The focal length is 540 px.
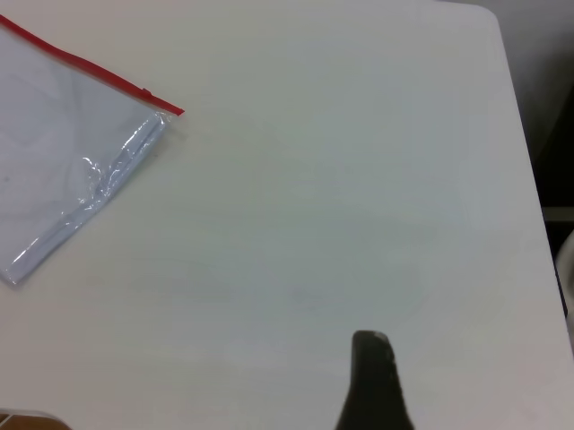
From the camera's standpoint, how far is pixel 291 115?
0.609 m

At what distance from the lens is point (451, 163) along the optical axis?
589 mm

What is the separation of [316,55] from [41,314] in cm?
41.6

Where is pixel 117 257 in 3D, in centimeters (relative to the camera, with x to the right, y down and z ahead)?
(-15.3, 3.5, 50.8)

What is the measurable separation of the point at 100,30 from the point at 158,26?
0.224ft

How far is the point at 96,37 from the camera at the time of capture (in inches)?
25.63

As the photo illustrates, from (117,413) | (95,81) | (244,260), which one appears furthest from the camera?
(95,81)

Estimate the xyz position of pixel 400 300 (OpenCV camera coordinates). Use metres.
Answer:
(0.109, 0.075, 0.505)

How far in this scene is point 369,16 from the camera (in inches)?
27.51

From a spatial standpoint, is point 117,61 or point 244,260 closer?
point 244,260

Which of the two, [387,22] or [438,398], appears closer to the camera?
[438,398]

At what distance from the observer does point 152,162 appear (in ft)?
1.851

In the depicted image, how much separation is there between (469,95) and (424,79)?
55mm

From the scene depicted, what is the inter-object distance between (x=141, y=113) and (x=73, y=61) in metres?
0.110

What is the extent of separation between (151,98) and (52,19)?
0.181 m

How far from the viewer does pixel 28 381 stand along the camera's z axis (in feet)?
1.471

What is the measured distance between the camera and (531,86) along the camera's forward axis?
0.958 metres

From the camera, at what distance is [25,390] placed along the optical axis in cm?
44.5

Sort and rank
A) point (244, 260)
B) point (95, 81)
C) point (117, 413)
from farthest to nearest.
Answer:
1. point (95, 81)
2. point (244, 260)
3. point (117, 413)

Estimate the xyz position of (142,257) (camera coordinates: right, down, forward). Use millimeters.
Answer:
(-130, 35, 509)

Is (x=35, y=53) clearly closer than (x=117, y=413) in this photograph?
No

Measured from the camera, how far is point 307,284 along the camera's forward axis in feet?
1.660

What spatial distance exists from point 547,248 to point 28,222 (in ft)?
1.649
